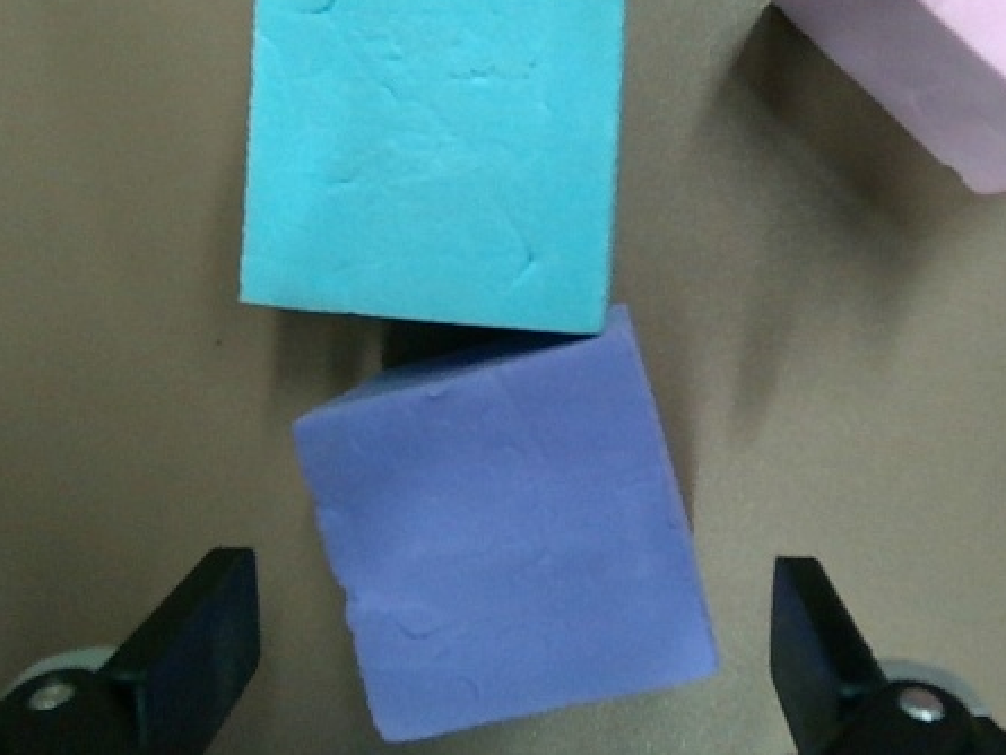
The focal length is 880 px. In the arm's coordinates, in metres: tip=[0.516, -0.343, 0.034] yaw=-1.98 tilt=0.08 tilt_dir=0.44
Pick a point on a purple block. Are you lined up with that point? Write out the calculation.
Purple block: pixel (509, 543)
Going straight down, the gripper lands at: (517, 600)
Error right in the image ~ 0.001 m
Error up in the image ~ 0.017 m
Image right, in the arm's axes = (cos(yaw), sin(yaw)) = (cos(-1.98), sin(-1.98)) = (-0.398, -0.917)
Image up, in the arm's axes = (-sin(yaw), cos(yaw)) = (0.917, -0.398)
Move = error right * image right + error up * image up = 0.001 * (-0.398, -0.917) + 0.017 * (0.917, -0.398) = (0.015, -0.008) m
New position = tip + move = (0.516, -0.343) + (0.015, -0.008) = (0.531, -0.351) m
Length of the move = sqrt(0.015**2 + (-0.008)**2) = 0.017 m
Lined up (within 0.02 m)? 0.017 < 0.02, so yes
